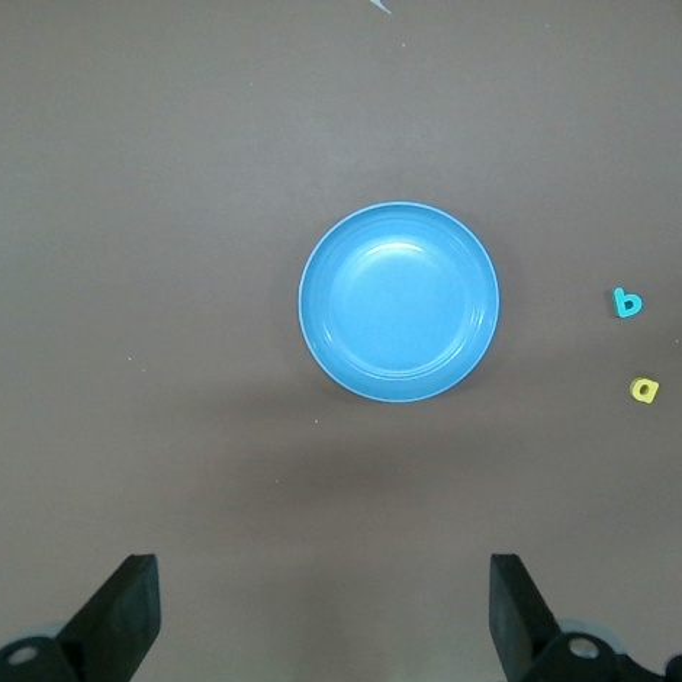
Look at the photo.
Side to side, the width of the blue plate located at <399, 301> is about 0.198 m.
